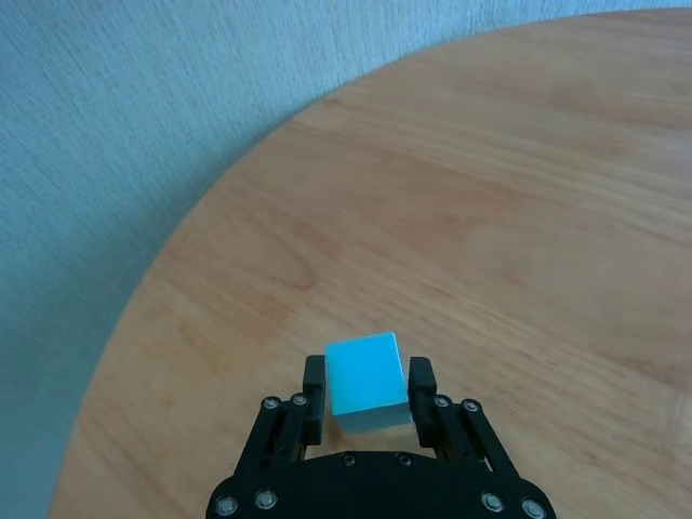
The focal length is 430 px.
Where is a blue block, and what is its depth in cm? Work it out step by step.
Location: (369, 397)
Opposite edges: (357, 338), (374, 429)
Size in the image = sqrt((374 - 357)^2 + (429 - 338)^2) = 93 px
True size ≈ 3.6 cm
Distance from the camera = focal length * true size / size in the image = 430 * 3.6 / 93 = 16.6 cm
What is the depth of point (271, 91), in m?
0.31
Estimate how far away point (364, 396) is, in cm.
15.7
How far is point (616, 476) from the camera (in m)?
0.16
